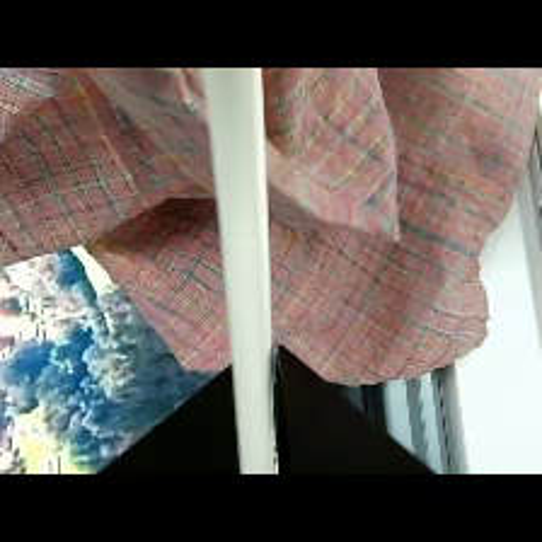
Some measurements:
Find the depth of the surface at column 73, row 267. 30.4 cm
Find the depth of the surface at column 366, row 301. 32.2 cm
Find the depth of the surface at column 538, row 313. 36.1 cm
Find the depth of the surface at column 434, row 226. 31.4 cm
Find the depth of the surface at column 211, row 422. 7.7 cm
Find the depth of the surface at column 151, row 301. 29.3 cm
